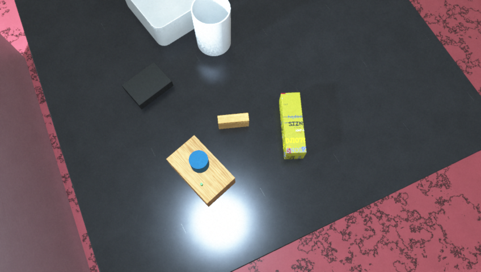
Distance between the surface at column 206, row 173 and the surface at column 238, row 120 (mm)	150
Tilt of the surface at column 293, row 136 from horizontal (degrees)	0
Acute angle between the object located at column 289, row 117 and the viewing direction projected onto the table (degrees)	4
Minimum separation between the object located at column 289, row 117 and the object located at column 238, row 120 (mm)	79
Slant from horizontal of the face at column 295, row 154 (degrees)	88
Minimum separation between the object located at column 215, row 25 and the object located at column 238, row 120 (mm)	186
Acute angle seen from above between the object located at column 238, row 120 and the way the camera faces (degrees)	83
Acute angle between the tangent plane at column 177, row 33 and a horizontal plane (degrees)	90
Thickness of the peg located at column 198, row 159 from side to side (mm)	41
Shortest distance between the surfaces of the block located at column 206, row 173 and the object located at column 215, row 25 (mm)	241
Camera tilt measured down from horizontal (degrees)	70
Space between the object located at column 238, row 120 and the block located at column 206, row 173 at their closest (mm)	62
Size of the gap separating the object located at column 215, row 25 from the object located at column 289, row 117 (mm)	198
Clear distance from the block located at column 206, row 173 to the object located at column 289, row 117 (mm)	129
